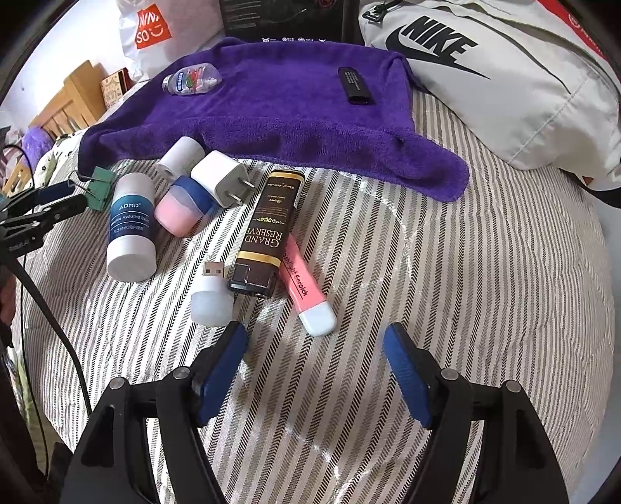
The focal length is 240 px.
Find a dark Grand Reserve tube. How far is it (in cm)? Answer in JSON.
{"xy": [255, 273], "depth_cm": 10.9}
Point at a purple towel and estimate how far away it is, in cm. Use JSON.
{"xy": [279, 106], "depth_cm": 18.9}
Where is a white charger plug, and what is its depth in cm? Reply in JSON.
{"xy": [225, 179], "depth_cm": 13.2}
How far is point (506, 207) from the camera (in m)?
0.15
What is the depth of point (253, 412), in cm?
10.2
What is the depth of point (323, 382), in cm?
10.9
